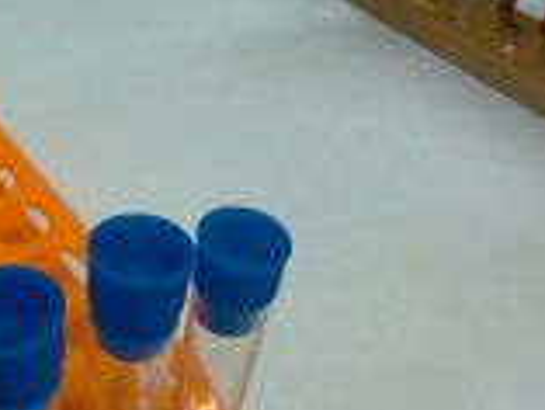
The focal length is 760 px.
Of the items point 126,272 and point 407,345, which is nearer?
point 126,272

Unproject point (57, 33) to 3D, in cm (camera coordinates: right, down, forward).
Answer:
(-11.7, -9.4, 39.7)

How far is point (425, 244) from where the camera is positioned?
320mm

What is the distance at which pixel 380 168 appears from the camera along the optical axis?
35.5 centimetres

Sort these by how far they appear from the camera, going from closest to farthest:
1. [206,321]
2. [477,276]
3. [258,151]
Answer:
[206,321] < [477,276] < [258,151]

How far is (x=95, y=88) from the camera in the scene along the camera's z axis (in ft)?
1.190

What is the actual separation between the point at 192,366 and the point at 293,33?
0.329 m

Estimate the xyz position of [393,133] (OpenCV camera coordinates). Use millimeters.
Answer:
(57, -35, 379)

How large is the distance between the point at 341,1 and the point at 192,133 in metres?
0.184

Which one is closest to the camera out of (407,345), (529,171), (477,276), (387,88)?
(407,345)

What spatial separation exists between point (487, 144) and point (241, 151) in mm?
124

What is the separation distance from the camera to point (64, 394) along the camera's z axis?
176 millimetres

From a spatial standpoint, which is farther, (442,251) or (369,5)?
(369,5)

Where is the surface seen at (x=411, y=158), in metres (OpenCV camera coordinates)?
(0.062, -0.022, 0.366)

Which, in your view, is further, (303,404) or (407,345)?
(407,345)

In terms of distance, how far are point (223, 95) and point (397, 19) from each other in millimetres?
140

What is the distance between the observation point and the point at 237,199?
1.045 feet

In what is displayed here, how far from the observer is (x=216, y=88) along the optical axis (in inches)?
15.05

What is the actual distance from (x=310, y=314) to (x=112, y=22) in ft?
0.734

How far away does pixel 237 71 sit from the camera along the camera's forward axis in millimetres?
400

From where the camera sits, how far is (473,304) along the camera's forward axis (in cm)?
29.9

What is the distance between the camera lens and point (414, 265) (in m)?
0.308

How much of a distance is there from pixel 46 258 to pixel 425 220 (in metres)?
0.178
